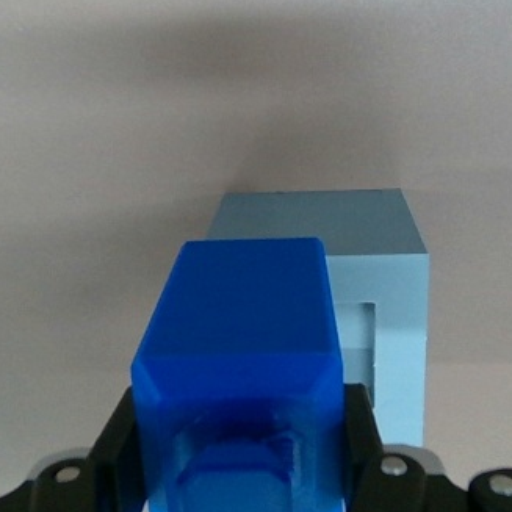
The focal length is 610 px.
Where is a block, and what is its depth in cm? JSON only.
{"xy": [238, 387], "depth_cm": 12.7}
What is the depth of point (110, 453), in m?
0.12
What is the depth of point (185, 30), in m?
0.28
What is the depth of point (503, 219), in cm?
30.3
